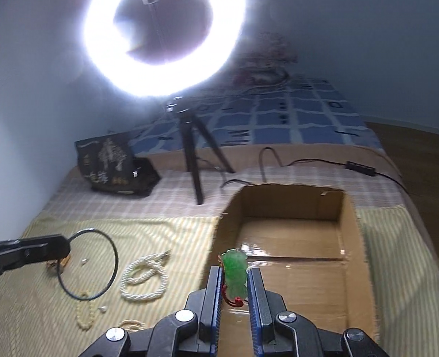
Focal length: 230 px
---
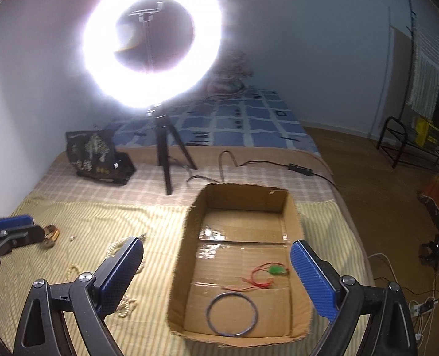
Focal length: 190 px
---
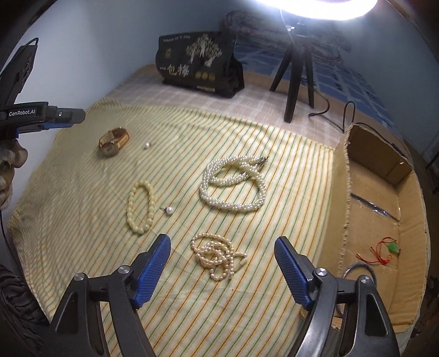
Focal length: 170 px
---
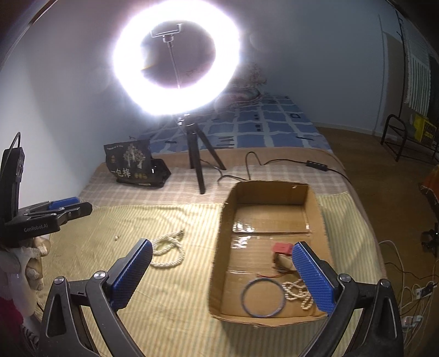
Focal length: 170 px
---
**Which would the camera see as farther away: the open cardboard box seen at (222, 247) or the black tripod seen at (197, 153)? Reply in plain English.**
The black tripod, by depth.

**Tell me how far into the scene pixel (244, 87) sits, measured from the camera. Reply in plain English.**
Looks like 920 mm.

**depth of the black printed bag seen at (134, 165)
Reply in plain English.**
It's 456 mm away.

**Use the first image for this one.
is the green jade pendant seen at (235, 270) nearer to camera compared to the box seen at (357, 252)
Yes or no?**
yes

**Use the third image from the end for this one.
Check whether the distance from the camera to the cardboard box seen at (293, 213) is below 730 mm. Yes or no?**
yes

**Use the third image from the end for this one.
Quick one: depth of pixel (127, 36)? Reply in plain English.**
259 mm from the camera.

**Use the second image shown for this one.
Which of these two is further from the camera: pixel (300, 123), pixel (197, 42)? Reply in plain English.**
Pixel (300, 123) is the more distant one.

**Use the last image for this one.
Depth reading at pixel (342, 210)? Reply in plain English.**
Its depth is about 316 mm.

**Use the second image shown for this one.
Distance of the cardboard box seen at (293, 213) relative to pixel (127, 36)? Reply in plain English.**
I get 458 mm.

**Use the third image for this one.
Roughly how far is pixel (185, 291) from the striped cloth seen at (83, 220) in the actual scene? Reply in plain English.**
About 183 mm apart.

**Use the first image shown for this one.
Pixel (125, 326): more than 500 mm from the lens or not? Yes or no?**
no

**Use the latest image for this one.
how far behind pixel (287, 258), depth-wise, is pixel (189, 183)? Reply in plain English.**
Roughly 210 mm.

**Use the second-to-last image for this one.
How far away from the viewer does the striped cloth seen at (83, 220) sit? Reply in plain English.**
About 185 mm from the camera.

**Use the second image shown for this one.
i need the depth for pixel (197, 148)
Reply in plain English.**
Looks like 582 mm.

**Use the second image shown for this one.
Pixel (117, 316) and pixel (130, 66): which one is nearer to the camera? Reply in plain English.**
Pixel (117, 316), I think.

